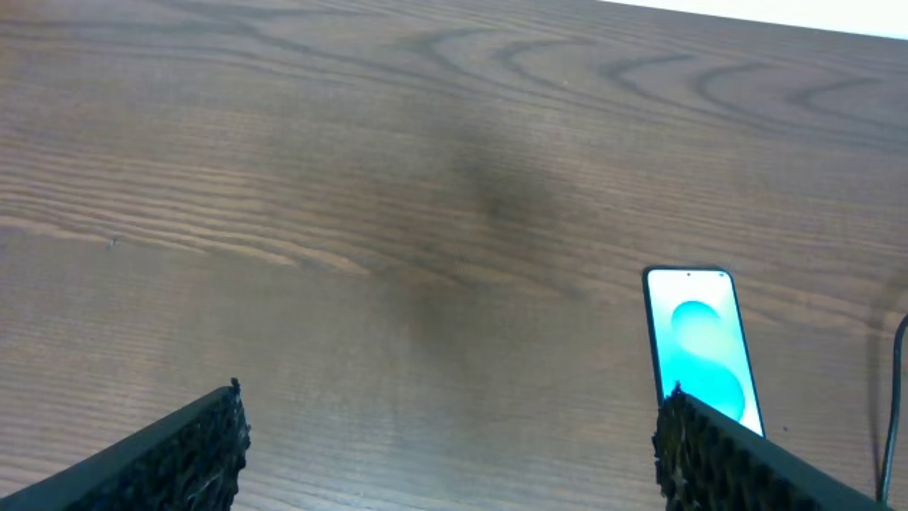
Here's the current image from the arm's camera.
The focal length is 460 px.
To reach the phone near (704, 347), the hand has to go right.
Moving straight along its axis, the tool tip reaches the level of the phone near (704, 347) after 225 mm.
